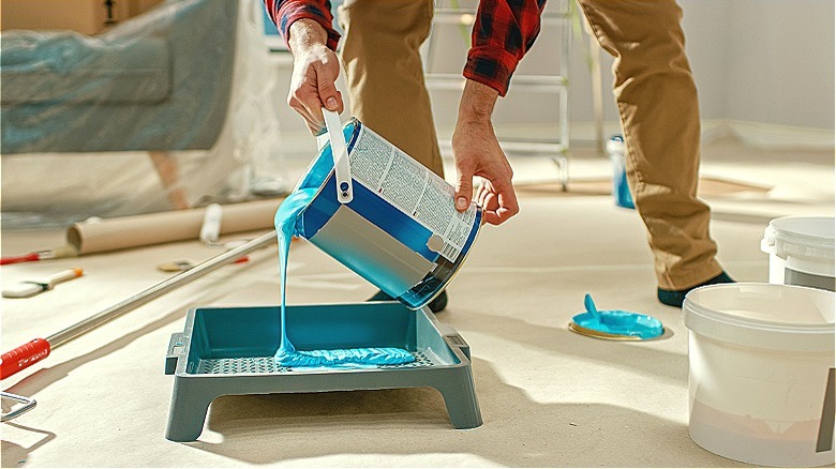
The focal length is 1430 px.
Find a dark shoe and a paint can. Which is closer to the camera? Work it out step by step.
Dark shoe: at (432, 304), depth ≈ 202.9 cm
Paint can: at (386, 216), depth ≈ 153.4 cm
Comparison: 153.4 < 202.9
Closer to the camera: paint can
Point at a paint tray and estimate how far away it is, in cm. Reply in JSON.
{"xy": [311, 328], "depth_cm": 177.3}
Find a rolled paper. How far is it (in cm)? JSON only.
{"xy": [165, 226], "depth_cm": 259.6}
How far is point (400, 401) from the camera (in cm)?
163.4
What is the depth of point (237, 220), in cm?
268.3
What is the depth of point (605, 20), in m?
2.023
